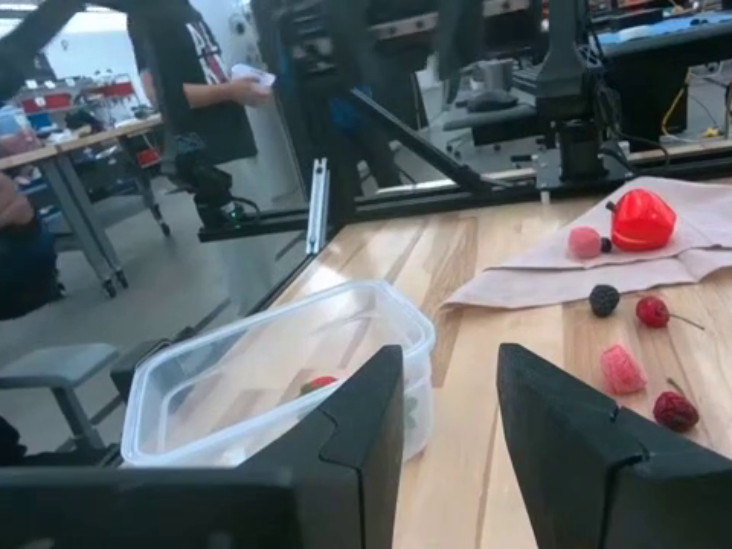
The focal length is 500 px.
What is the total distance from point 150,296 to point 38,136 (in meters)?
1.310

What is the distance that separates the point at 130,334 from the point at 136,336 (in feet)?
0.159

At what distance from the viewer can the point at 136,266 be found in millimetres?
4019

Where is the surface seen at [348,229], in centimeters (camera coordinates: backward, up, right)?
(-77.5, 7.0, -2.6)

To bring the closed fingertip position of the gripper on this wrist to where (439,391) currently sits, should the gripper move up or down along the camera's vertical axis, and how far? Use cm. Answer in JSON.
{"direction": "down", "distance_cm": 6.9}

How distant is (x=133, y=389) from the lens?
306 mm

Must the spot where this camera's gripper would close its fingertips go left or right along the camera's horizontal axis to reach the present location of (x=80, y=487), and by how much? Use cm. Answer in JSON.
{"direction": "left", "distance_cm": 3.9}

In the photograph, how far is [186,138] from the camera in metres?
0.819

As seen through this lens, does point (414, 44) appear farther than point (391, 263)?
No

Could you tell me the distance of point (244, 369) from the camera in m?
0.360

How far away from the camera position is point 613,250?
48.2 cm

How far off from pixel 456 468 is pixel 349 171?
56.2 cm

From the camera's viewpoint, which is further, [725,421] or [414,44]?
[414,44]

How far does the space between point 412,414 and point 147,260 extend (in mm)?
4198

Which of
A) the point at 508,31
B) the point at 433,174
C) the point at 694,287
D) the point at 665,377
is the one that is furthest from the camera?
the point at 433,174

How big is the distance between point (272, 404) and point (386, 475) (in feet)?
1.138

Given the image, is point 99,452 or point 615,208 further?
point 99,452

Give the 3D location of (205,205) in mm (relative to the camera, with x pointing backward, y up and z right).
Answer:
(-881, 120, -278)

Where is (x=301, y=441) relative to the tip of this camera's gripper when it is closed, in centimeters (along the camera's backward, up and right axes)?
(4.3, -0.3, -2.7)

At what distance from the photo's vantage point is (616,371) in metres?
0.314

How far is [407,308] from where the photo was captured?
309 mm

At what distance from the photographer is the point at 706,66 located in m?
0.988

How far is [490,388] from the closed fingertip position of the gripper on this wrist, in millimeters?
264

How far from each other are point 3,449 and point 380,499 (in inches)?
40.71

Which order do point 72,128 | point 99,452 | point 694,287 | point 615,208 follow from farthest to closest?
point 72,128 → point 99,452 → point 615,208 → point 694,287

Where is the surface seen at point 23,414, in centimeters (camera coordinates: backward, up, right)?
(-208.7, -56.5, -138.0)

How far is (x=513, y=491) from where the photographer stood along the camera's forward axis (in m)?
0.271
